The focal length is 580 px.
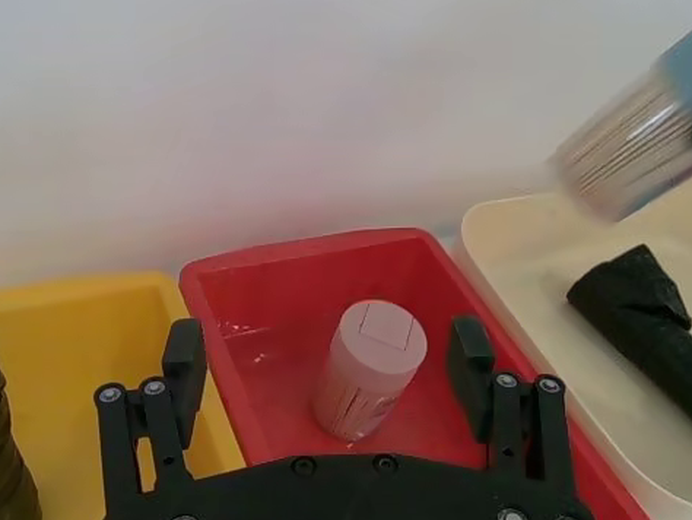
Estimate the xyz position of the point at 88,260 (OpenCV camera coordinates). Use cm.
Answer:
(-16.3, 0.0, 35.7)

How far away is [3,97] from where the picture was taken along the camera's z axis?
0.27m

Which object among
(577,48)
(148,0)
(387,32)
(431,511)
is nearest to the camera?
(431,511)

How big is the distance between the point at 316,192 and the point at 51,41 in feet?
0.68

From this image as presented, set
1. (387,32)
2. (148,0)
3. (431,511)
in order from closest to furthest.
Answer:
(431,511), (148,0), (387,32)

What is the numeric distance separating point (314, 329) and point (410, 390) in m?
0.08

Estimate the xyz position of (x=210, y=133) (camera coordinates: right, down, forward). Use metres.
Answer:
(-0.082, -0.077, 0.349)

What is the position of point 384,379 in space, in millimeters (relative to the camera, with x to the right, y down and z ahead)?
(21, 66, 320)

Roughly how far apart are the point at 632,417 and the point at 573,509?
16.33 inches

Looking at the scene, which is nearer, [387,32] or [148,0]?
[148,0]

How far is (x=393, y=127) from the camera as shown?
0.43 meters

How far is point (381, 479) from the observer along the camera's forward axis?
0.12 metres

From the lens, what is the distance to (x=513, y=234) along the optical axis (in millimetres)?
506

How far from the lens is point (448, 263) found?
1.394 feet

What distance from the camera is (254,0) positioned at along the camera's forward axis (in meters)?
0.31

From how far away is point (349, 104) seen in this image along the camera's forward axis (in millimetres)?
395

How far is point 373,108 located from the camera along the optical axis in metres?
0.41

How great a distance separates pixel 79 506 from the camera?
29.4 centimetres

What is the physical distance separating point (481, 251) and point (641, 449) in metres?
0.20

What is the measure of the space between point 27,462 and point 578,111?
521mm

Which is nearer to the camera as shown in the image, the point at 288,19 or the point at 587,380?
the point at 288,19

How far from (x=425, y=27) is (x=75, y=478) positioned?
0.35 metres

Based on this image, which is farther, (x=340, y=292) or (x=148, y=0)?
(x=340, y=292)
